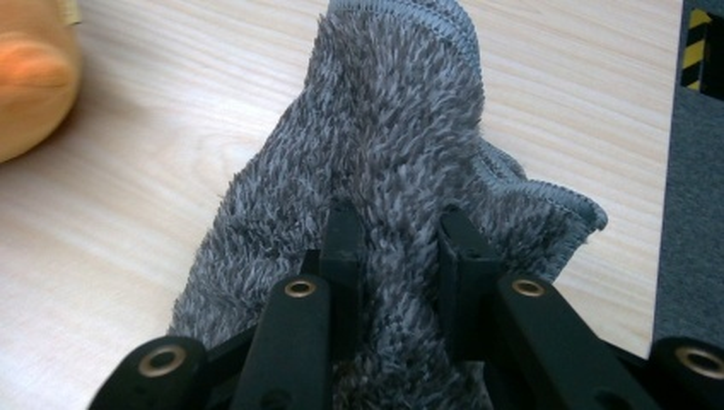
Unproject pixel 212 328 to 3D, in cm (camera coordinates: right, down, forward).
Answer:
(-4.5, 3.7, 11.2)

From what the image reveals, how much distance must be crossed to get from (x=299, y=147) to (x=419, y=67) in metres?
0.046

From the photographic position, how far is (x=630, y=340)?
161 mm

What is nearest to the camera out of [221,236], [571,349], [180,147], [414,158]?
[571,349]

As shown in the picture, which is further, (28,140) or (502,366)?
(28,140)

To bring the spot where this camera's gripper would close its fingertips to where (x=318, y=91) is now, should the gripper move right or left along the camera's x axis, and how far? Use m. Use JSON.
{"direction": "left", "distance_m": 0.023}

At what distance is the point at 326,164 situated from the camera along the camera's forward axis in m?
0.117

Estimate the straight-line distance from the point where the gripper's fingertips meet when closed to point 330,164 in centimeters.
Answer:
2.8

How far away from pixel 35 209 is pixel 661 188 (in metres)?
0.307

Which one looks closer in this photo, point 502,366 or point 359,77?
point 502,366

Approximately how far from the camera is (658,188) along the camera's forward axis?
19.2cm

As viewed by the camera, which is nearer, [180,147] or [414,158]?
[414,158]

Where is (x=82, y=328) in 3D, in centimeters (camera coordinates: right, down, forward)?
(-11.5, 5.1, 15.3)

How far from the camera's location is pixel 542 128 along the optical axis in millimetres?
202

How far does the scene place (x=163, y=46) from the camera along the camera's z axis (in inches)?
8.18

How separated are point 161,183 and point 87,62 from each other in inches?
3.54

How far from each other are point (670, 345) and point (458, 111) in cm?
6.9

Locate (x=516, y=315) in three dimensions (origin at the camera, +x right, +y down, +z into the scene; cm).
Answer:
(2.6, 1.8, 6.2)

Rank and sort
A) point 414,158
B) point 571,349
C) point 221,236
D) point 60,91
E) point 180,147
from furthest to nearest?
point 180,147 → point 60,91 → point 221,236 → point 414,158 → point 571,349

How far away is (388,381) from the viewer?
3.49 inches

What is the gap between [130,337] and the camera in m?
0.152

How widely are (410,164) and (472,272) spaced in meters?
0.034

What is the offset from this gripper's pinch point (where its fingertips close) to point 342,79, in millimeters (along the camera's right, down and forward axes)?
(-15, -50, 10)

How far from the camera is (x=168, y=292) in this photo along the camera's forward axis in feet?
0.523

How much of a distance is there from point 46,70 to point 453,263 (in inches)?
6.31

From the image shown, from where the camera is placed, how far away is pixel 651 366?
0.200 feet

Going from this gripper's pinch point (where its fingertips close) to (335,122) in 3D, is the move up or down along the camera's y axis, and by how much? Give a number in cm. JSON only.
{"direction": "up", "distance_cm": 3.5}
